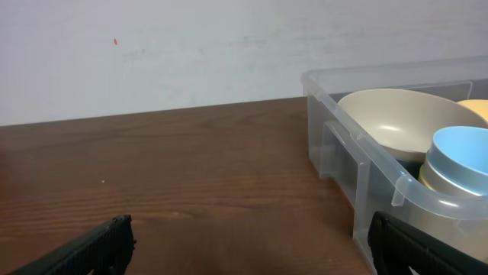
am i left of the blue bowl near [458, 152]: Yes
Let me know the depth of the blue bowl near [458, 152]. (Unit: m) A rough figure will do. Around 0.21m
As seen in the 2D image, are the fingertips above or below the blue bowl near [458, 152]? Below
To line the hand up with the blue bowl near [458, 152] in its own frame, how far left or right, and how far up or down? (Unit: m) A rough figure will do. Right by 0.19m, down by 0.03m
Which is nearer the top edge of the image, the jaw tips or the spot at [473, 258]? The jaw tips
